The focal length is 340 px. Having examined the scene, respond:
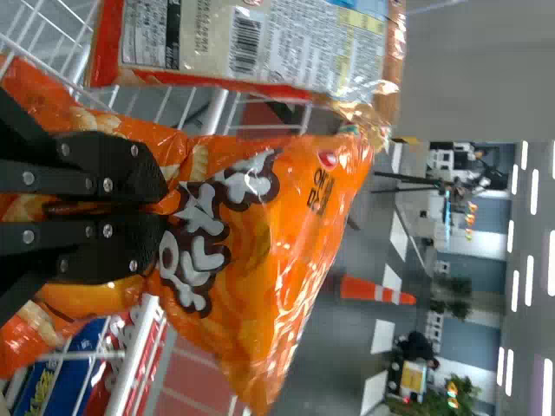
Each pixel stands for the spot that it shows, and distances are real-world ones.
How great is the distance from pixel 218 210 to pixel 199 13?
0.452ft

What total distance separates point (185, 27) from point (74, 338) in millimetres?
226

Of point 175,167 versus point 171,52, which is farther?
point 171,52

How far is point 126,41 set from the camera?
21.0cm

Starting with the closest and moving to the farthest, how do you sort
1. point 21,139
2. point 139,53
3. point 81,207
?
1. point 21,139
2. point 81,207
3. point 139,53

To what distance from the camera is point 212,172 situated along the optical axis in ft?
0.53

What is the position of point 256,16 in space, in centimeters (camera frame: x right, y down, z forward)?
(-1.6, -12.0, 21.4)

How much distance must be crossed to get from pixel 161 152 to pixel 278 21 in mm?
121

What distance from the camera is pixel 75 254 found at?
0.12m

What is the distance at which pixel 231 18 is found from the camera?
21.2cm

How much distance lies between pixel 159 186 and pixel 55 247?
0.05 m

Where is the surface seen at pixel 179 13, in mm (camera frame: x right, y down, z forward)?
(-62, -119, 208)

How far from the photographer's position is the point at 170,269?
5.91 inches

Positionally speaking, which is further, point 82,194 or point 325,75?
point 325,75

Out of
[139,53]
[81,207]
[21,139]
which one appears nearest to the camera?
[21,139]

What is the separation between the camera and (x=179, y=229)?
0.15 meters

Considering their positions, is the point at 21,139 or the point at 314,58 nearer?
the point at 21,139

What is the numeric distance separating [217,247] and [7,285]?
0.07m

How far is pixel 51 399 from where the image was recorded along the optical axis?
0.23 meters

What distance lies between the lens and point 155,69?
0.703 feet

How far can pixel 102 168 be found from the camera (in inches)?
4.85

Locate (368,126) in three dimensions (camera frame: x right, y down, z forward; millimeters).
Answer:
(64, -58, 250)

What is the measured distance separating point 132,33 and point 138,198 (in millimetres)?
130
